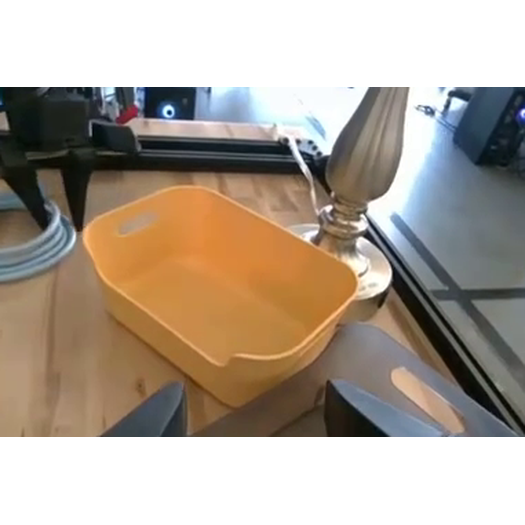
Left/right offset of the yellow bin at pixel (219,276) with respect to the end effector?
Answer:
Left 17 mm.
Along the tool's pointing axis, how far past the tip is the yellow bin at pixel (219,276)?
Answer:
~350 mm.
